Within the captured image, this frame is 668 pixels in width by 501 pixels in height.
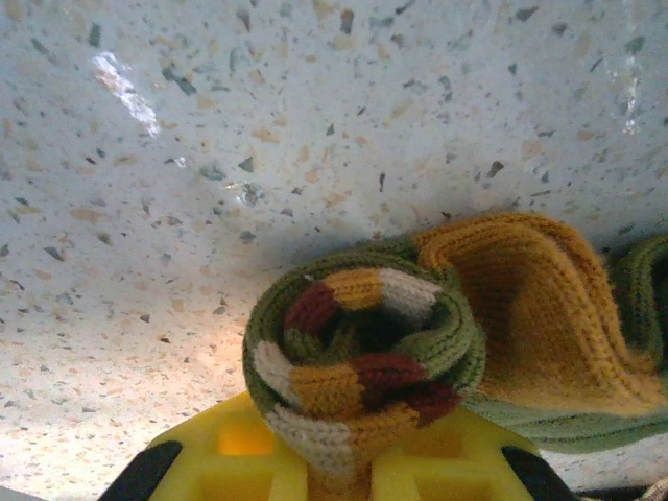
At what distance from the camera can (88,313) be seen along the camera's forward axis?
0.292 feet

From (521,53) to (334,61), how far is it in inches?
1.12

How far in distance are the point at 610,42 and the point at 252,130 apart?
5.7cm

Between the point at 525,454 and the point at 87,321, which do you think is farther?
the point at 87,321

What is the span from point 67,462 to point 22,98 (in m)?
0.124

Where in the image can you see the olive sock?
(361,360)

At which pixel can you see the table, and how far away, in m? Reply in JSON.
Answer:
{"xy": [209, 136], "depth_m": 0.066}

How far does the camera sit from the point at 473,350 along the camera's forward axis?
0.228 ft

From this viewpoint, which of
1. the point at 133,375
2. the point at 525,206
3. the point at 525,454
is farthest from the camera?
the point at 133,375

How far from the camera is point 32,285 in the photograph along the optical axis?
82mm

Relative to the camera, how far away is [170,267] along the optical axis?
0.082m

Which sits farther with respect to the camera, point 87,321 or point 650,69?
point 87,321

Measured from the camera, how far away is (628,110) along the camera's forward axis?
6.8 cm

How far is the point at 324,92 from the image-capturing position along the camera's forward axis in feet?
0.205

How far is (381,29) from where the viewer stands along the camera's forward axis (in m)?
0.058

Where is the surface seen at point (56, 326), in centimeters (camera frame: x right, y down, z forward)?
(-6.2, 1.7, 9.0)

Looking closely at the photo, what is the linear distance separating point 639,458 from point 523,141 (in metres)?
0.170

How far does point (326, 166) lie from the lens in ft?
0.232

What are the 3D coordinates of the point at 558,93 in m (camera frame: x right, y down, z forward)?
(0.037, -0.025, 0.066)
